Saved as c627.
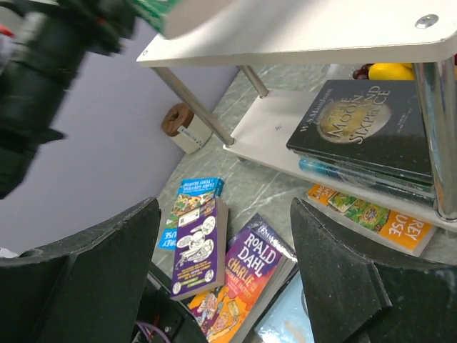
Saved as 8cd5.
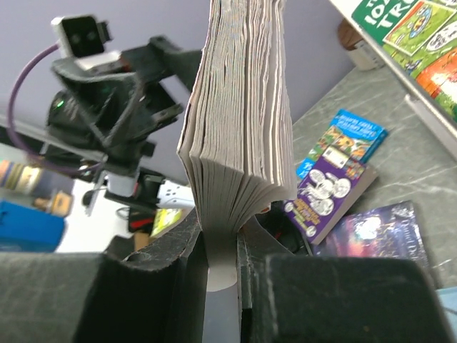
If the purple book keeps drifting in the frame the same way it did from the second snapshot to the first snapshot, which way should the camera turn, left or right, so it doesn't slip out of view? left
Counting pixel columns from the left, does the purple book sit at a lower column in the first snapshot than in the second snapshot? yes
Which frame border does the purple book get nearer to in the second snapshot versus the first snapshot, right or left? right
